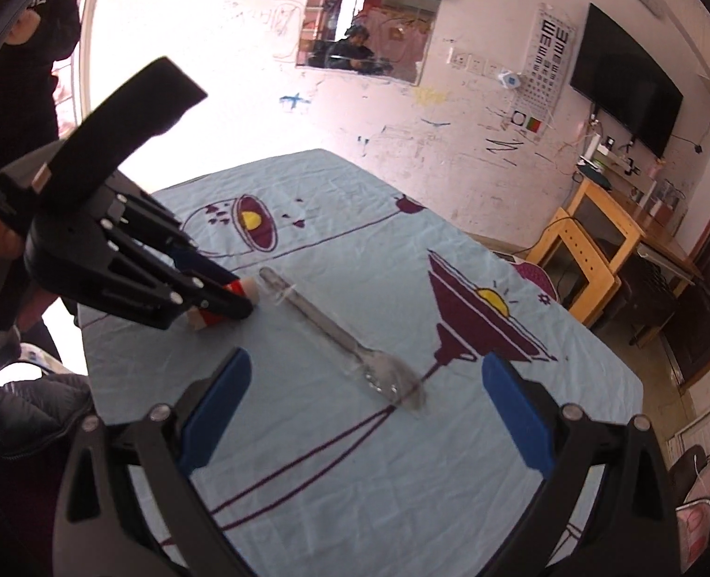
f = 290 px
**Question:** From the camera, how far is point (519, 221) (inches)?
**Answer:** 59.1 inches.

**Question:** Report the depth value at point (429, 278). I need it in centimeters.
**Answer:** 26.0 centimeters.

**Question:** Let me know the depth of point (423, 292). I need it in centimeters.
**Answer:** 24.6 centimeters.

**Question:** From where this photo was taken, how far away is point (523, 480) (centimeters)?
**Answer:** 13.7 centimeters.

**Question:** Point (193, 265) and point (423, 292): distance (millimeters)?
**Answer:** 186 millimeters.

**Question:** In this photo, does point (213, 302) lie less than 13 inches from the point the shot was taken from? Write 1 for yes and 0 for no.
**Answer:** 1

